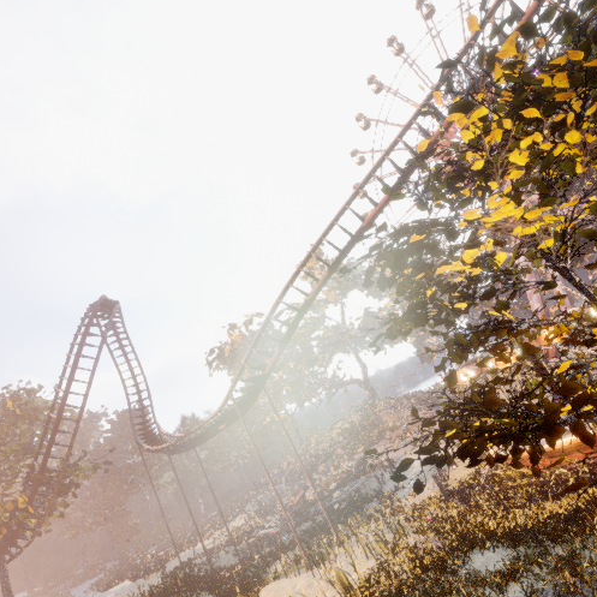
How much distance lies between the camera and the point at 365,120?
215 feet

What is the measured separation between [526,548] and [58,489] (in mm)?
29371

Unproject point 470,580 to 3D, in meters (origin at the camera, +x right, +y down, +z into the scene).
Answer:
(3.84, 6.42, 8.92)

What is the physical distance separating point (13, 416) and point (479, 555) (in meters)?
33.0

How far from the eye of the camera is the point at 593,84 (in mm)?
4049

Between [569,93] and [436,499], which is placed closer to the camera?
[569,93]

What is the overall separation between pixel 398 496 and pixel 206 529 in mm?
34206

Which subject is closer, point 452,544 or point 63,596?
point 452,544

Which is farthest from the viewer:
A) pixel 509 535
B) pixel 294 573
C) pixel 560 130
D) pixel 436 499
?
pixel 436 499

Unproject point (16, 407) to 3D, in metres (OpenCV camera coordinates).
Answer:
(-21.59, 8.37, 27.16)

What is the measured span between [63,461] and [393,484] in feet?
82.7

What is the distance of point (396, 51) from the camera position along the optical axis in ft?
191

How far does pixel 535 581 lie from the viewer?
26.9 feet

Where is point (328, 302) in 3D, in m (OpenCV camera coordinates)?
(5.08, 0.82, 71.18)

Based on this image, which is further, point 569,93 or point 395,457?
point 395,457

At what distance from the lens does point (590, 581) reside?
7.34 meters

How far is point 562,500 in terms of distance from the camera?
14249 millimetres

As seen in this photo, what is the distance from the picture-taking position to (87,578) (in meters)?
64.8

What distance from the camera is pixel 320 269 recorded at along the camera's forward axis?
7673 centimetres

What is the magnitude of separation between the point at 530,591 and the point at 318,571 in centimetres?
1054

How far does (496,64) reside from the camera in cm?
486

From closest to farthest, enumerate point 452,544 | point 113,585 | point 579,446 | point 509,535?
point 509,535
point 452,544
point 579,446
point 113,585

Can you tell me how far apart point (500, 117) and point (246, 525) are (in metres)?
44.1
